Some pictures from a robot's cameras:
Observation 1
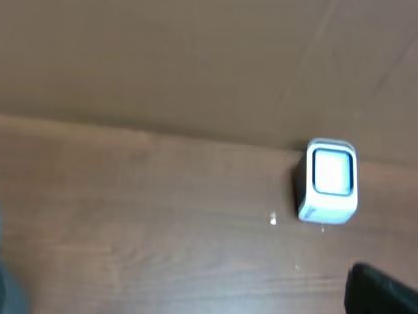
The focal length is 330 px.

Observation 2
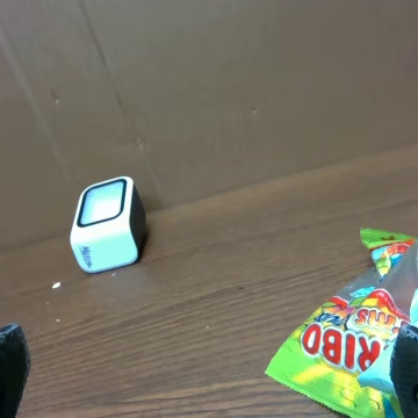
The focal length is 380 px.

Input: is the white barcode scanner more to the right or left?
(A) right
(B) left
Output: (B) left
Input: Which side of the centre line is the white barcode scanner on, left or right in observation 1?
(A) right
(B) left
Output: (A) right
